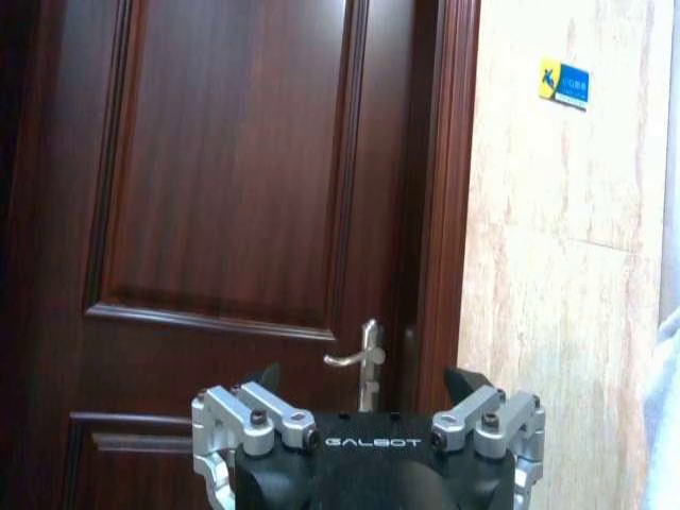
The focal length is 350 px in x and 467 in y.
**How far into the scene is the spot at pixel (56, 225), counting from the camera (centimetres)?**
54.2 centimetres

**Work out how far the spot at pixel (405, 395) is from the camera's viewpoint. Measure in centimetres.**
60.7 centimetres

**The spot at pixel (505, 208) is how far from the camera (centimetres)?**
63.7 centimetres

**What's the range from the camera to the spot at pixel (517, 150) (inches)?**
25.6 inches

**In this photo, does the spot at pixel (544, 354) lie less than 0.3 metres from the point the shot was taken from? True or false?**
false

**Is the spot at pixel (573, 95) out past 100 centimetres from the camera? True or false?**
false

